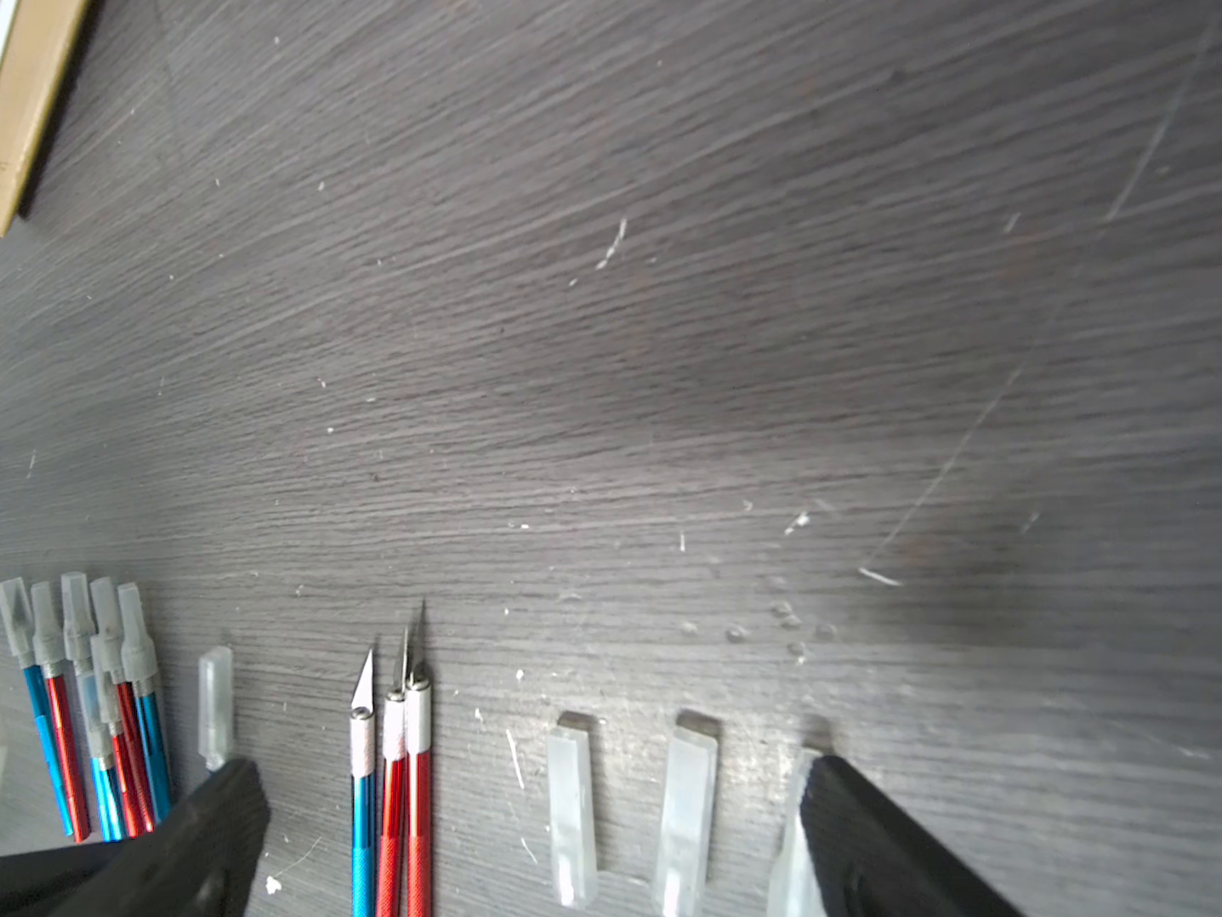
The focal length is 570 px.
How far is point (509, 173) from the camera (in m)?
0.147
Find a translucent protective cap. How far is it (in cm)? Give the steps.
Pixel: (570, 743)
Edges: (567, 726), (576, 908)
Apparent size = sqrt((576 - 567)^2 + (908 - 726)^2) = 182 px
True size: about 5.2 cm
Depth = focal length * true size / apparent size = 570 * 5.2 / 182 = 16.3 cm
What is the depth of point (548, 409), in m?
0.151
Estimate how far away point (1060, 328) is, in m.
0.099
